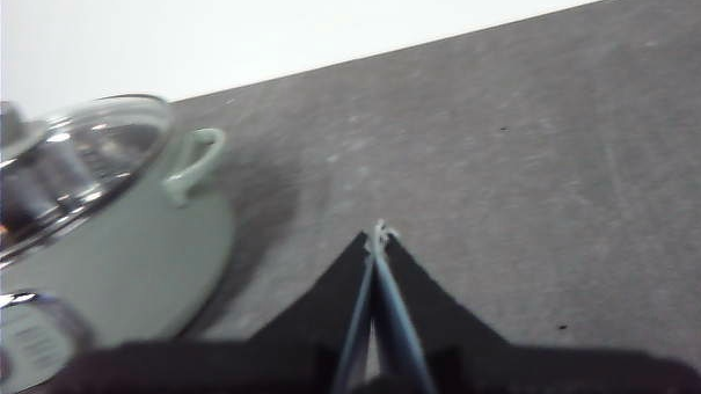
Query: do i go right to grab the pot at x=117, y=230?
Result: no
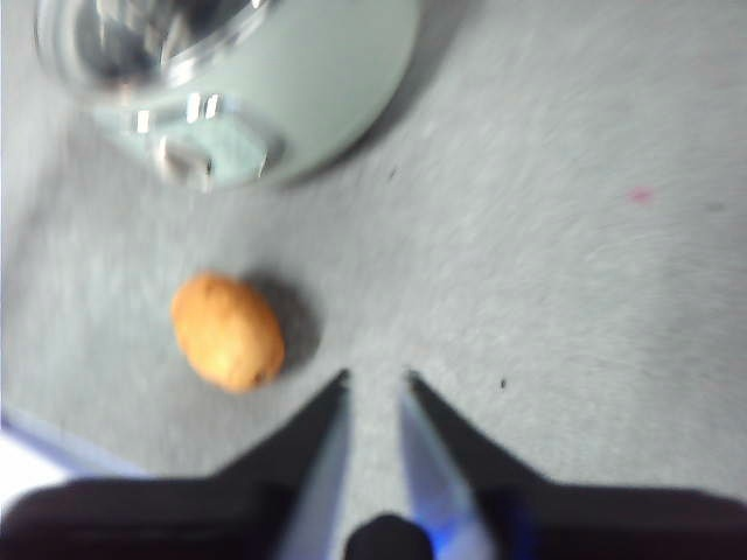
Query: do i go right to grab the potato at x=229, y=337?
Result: no
